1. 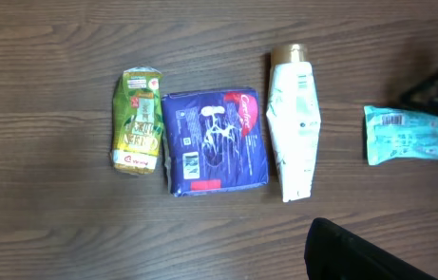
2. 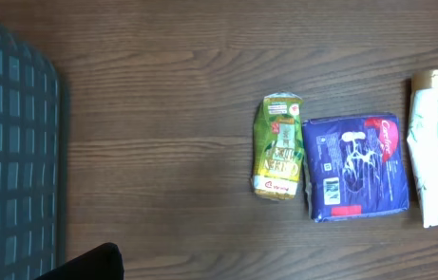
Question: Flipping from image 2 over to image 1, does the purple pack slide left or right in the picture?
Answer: Left

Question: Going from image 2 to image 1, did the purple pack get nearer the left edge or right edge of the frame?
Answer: Left edge

